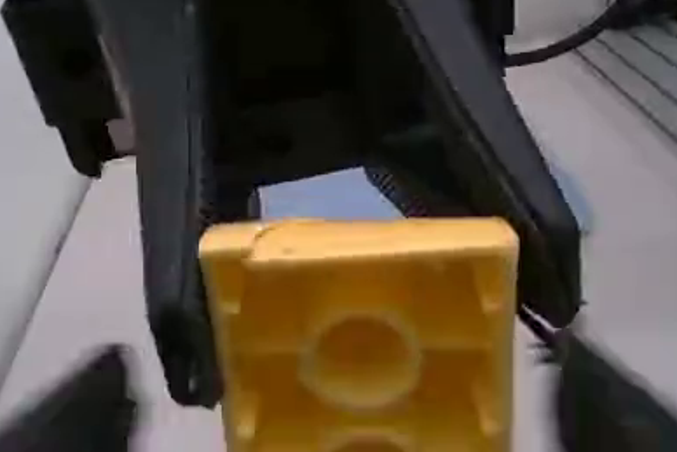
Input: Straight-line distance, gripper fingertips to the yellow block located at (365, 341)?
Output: Approximately 0.026 meters.
